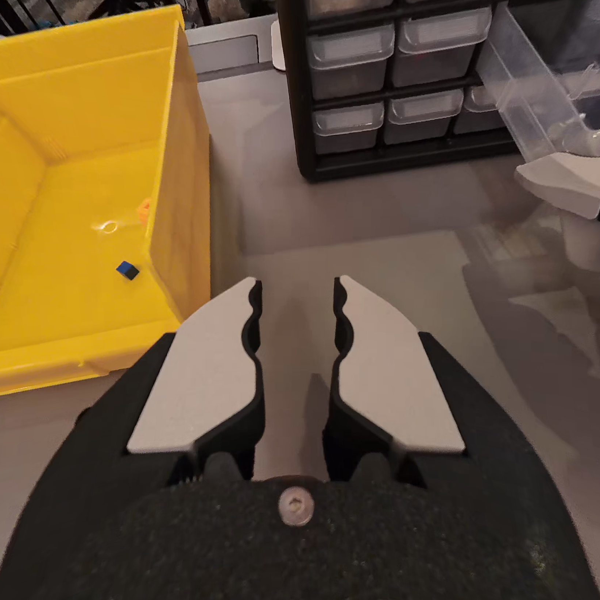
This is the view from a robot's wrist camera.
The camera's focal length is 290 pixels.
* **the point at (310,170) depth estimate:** 26.0cm
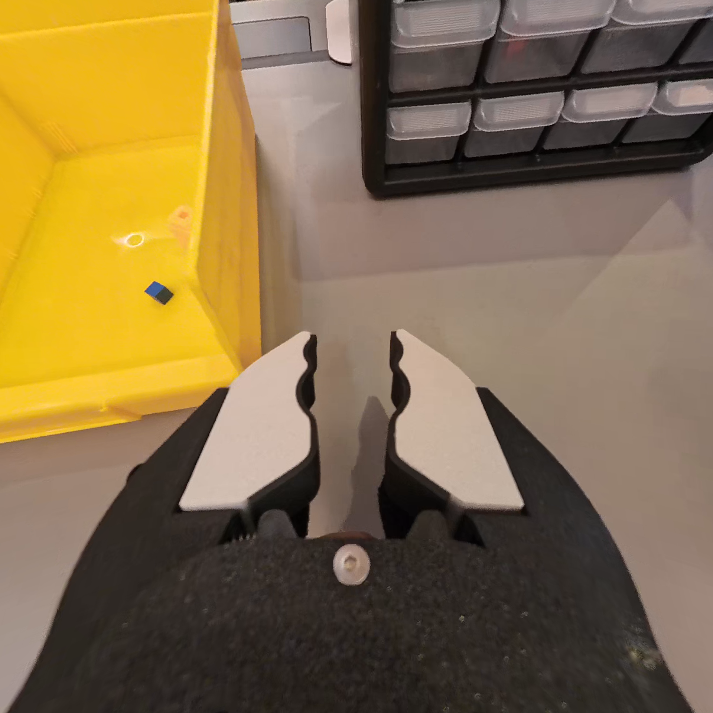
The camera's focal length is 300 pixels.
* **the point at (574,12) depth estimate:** 15.4cm
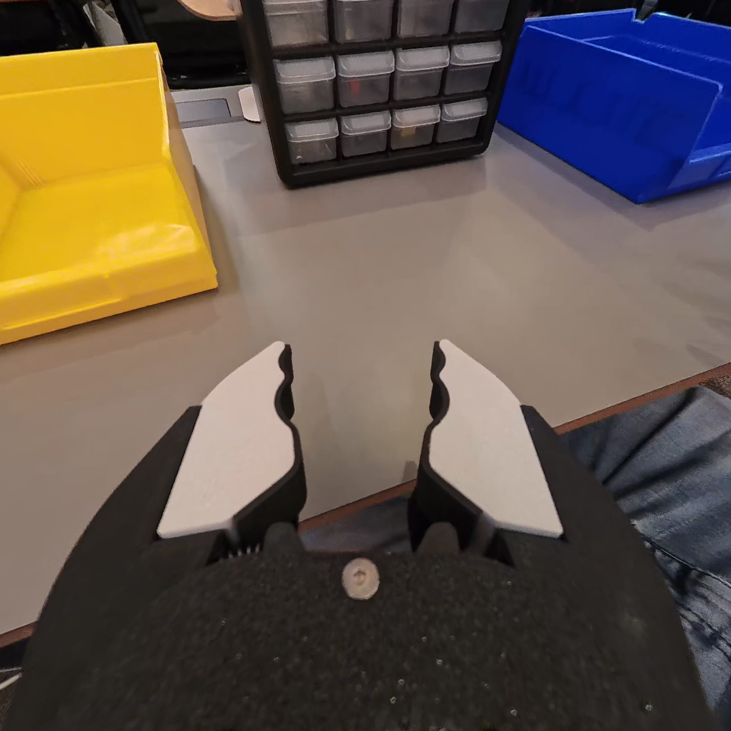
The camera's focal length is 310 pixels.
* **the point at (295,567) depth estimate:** 5.0cm
